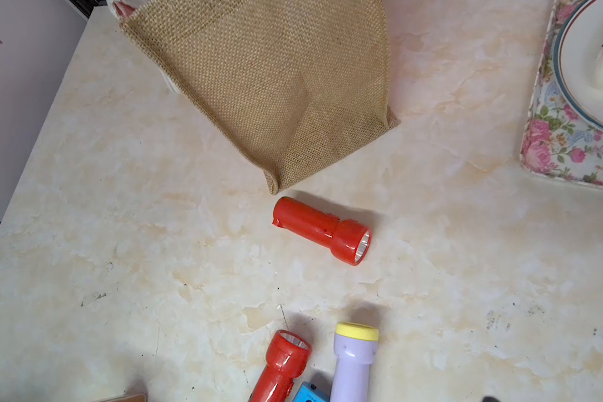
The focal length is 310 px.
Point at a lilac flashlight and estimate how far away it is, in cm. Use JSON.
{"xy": [355, 343], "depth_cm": 30.9}
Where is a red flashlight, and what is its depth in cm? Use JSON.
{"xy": [288, 352], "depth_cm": 32.6}
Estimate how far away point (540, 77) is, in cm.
36.0
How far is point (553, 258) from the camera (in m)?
0.32
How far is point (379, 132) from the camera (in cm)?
39.9
